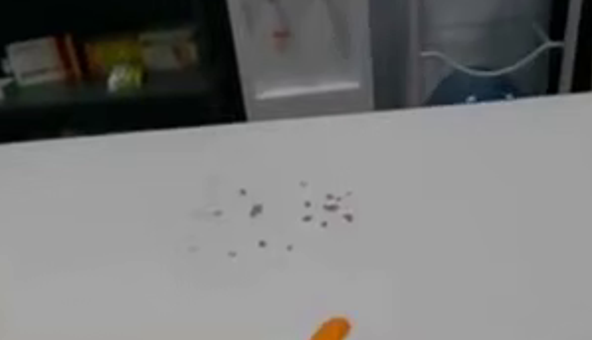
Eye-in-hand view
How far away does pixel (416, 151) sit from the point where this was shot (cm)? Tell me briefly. Somewhere near 52 cm.
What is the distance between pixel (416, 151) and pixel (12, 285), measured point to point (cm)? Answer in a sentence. They're about 32 cm apart.
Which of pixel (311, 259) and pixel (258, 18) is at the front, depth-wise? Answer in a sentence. Pixel (311, 259) sits closer.
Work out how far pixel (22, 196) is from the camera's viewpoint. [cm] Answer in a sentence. That's 54 cm.
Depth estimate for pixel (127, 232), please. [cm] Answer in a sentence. That's 47 cm.
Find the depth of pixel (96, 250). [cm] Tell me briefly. Approximately 46 cm.
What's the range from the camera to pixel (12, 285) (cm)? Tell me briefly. About 43 cm from the camera.
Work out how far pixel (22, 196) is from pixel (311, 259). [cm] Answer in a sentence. The distance is about 27 cm.
